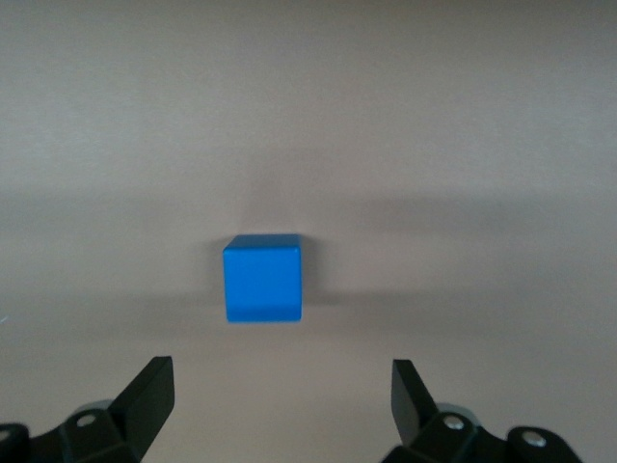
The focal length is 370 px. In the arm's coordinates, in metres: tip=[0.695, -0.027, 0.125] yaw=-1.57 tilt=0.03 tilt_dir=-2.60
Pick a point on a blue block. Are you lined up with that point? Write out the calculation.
Blue block: pixel (262, 279)
Where the gripper would land: (290, 307)
Error right in the image ≈ -0.018 m
Error up in the image ≈ 0.020 m
Image right, in the arm's axes = (cos(yaw), sin(yaw)) = (cos(-1.57), sin(-1.57)) = (0.001, -1.000)
Image up, in the arm's axes = (-sin(yaw), cos(yaw)) = (1.000, 0.001)
Move = error right × image right + error up × image up = -0.018 × (0.001, -1.000) + 0.020 × (1.000, 0.001) = (0.020, 0.018) m
Target = tip + move = (0.695, -0.027) + (0.020, 0.018) = (0.715, -0.009) m
Distance to move = √(0.020² + 0.018²) = 0.027 m
Lined up (within 0.02 m)? 0.027 ≥ 0.02, so no
